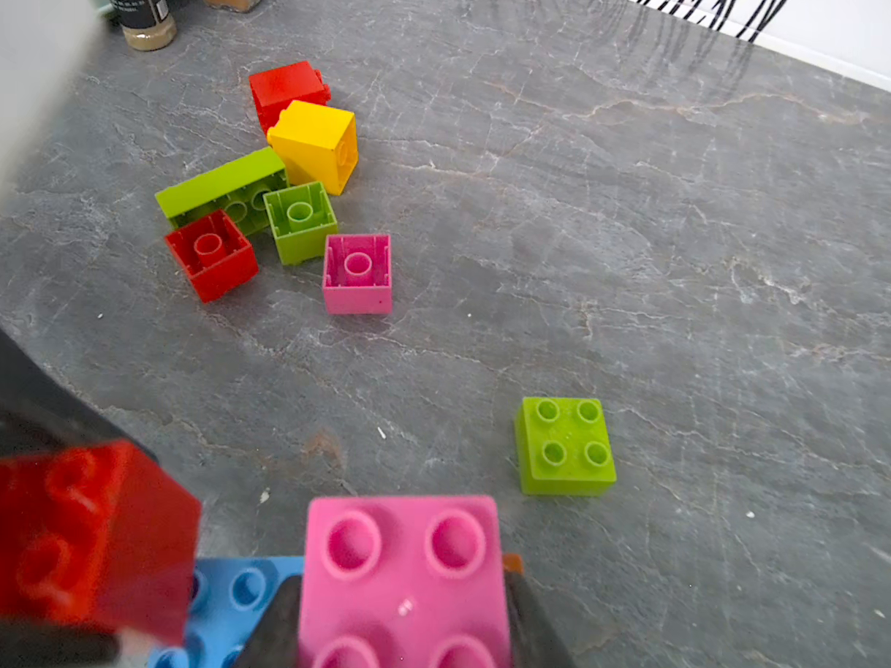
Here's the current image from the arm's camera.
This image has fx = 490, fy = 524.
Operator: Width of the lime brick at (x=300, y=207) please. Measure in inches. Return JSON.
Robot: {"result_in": 1.3}
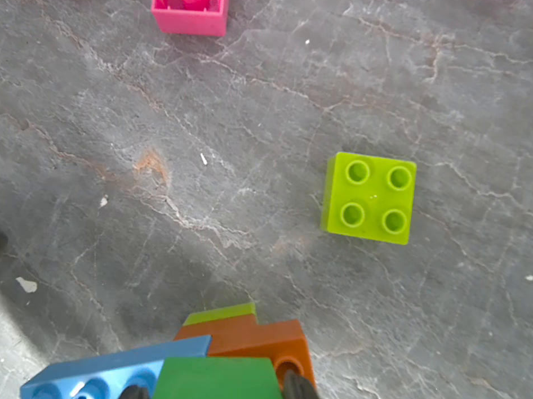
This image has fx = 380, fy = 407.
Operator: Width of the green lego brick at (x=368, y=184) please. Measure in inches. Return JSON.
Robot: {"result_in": 1.4}
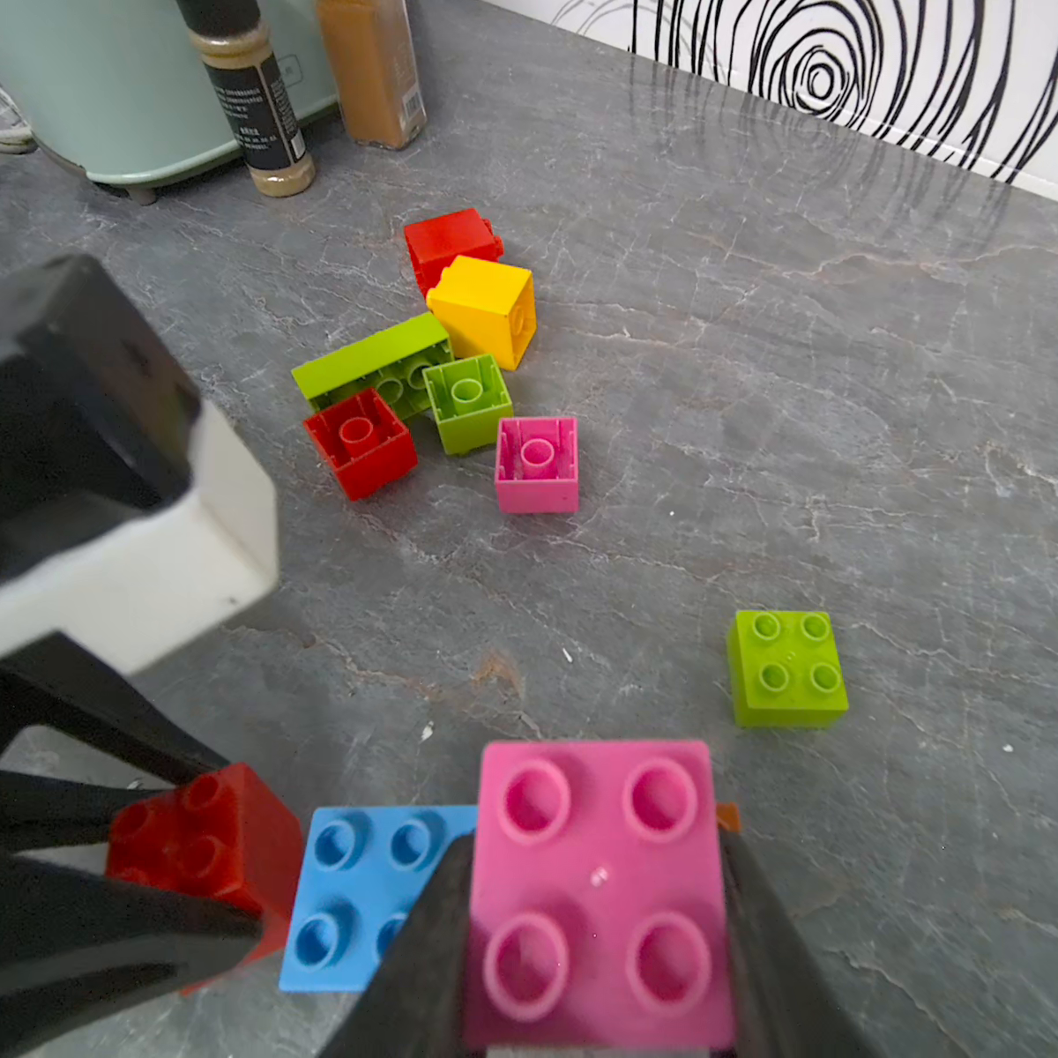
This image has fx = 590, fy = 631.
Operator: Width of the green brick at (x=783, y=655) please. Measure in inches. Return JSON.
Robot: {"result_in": 1.3}
